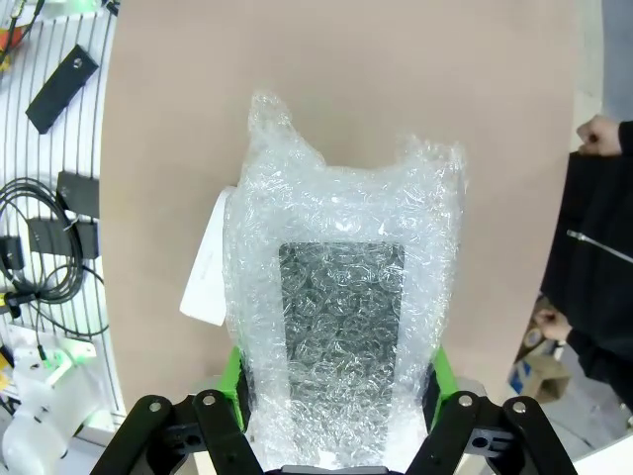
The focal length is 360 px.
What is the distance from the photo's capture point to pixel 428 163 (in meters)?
0.103

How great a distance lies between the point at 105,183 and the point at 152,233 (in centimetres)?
8.4

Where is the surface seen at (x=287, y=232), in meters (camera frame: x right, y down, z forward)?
(-0.009, -0.004, 0.103)

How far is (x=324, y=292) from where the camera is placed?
108mm

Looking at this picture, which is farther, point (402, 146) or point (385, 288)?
point (402, 146)

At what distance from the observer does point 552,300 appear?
0.575 meters

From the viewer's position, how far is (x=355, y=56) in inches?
13.81

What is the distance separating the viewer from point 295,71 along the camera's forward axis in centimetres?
35.1

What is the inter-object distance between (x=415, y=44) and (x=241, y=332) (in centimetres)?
37.5

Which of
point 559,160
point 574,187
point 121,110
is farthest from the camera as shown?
point 574,187

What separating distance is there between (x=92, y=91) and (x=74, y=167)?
128 mm

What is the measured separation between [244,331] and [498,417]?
0.277 ft

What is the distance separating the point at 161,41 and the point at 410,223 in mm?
373

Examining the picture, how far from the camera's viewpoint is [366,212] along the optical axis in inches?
3.99

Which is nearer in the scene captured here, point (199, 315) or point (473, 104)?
point (199, 315)

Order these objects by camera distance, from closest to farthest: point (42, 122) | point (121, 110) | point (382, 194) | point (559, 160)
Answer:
point (382, 194)
point (121, 110)
point (559, 160)
point (42, 122)

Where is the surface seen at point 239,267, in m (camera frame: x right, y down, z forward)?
(-0.023, 0.006, 0.107)

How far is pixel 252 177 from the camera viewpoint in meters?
0.104

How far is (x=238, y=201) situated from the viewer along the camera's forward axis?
10.4cm

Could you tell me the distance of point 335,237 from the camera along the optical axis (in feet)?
0.340

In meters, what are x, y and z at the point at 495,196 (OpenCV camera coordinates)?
(0.223, -0.064, 0.409)

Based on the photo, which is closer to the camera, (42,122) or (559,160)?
(559,160)

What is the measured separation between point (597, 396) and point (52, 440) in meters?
2.190
